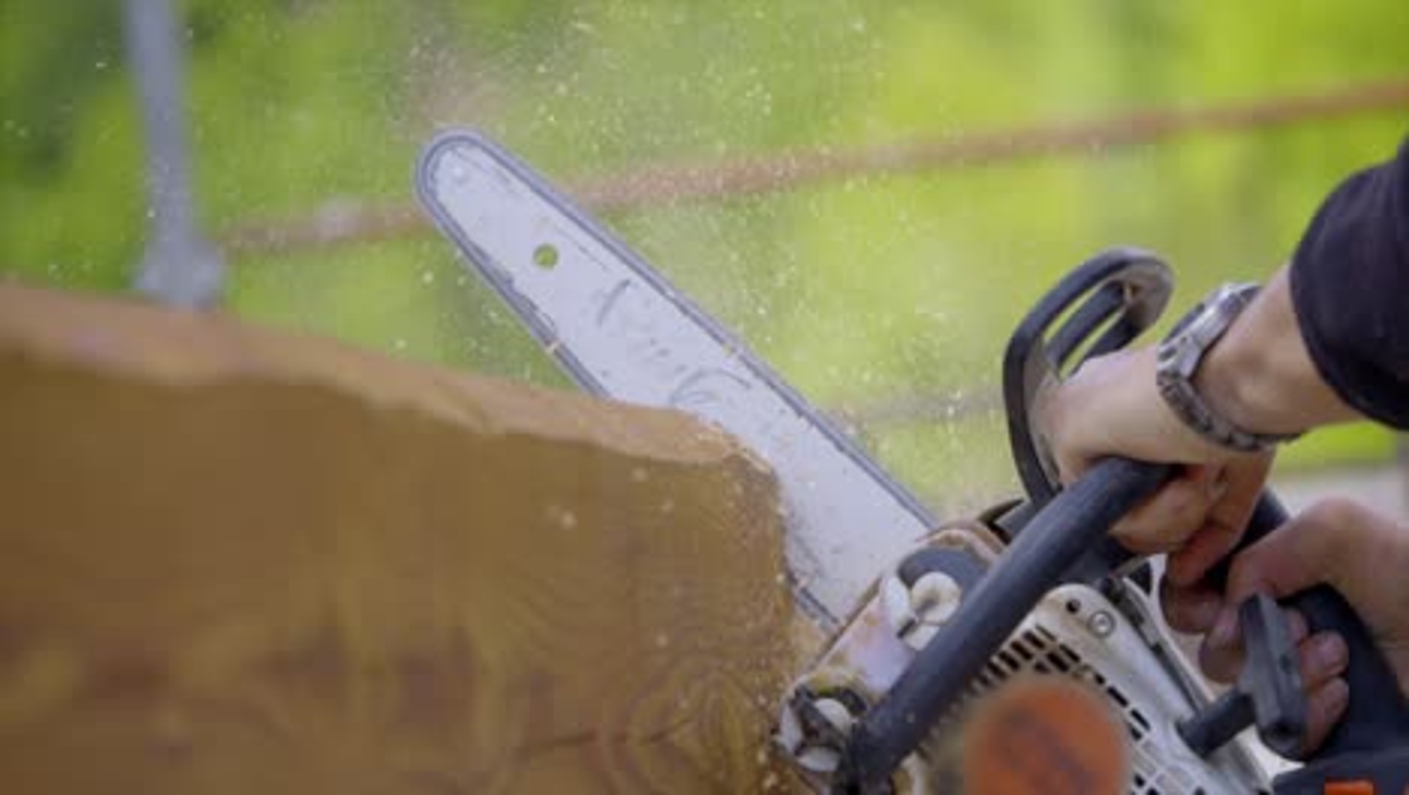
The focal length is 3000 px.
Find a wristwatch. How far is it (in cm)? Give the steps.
Location: (1187, 365)
Opposite edges: (1199, 305), (1217, 444)
Size in the image = sqrt((1217 - 1199)^2 + (444 - 305)^2) = 140 px
Physical size ≈ 5.9 cm
Distance from the camera = focal length * physical size / size in the image = 3000 * 5.9 / 140 = 126.4 cm
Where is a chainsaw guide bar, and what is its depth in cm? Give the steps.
Location: (669, 362)
Opposite edges: (429, 152), (892, 561)
Size in the image = sqrt((892 - 429)^2 + (561 - 152)^2) = 618 px
Physical size ≈ 31.7 cm
Distance from the camera = focal length * physical size / size in the image = 3000 * 31.7 / 618 = 153.9 cm
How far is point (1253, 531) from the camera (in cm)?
140.4
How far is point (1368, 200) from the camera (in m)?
1.165
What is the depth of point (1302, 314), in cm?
120.1
